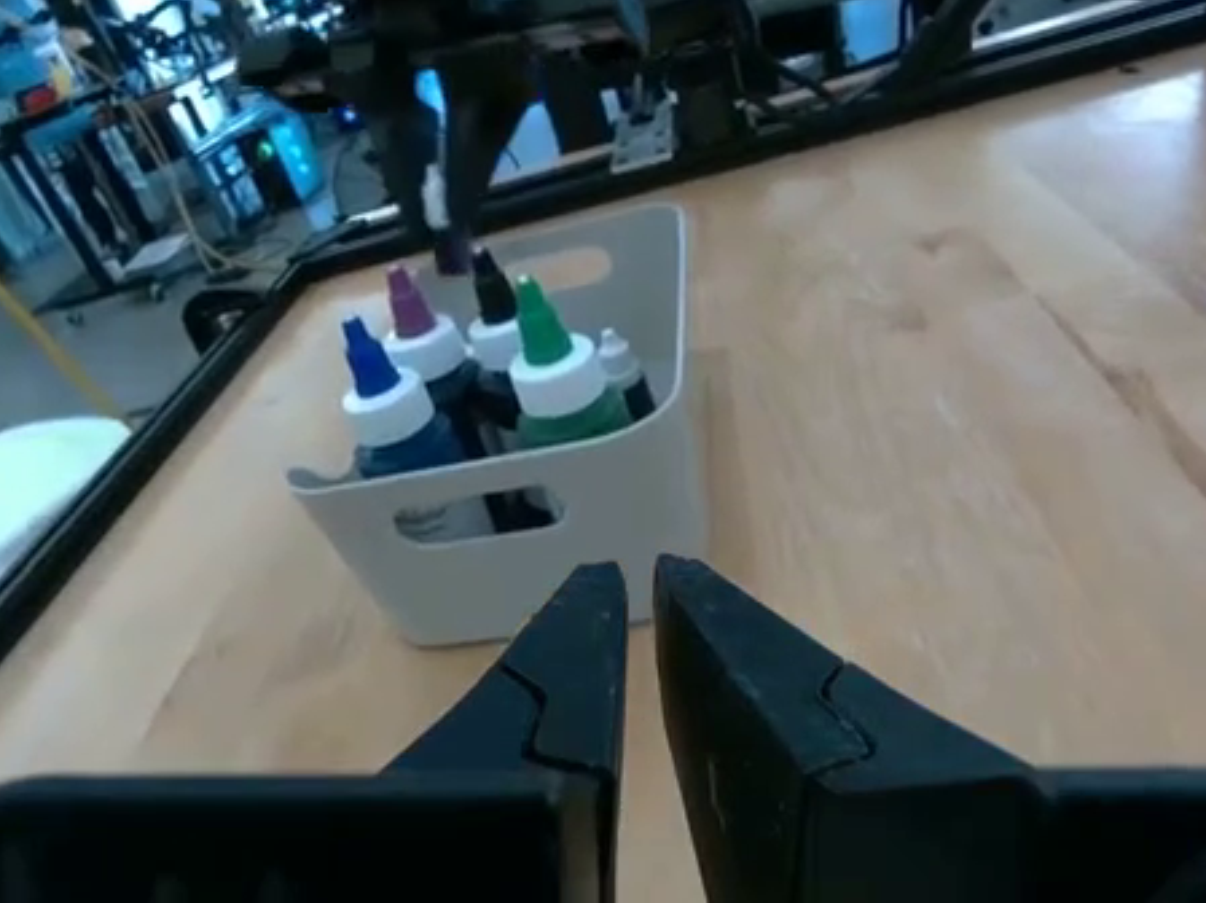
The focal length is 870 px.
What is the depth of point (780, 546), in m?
0.312
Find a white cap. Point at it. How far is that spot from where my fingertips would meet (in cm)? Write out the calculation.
Where the fingertips would meet: pixel (630, 580), depth ≈ 11.0 cm
White cap: pixel (557, 388), depth ≈ 25.9 cm
Ahead = object depth − fingertip depth = 25.9 − 11.0 = 14.9 cm
Right of the fingertips ≈ -0.8 cm
Down from the fingertips ≈ -3.1 cm
Distance = √(ahead² + right² + down²) = √(14.9² + (-0.8)² + (-3.1)²) = 15.2 cm
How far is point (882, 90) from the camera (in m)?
0.647
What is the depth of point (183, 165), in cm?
406.4
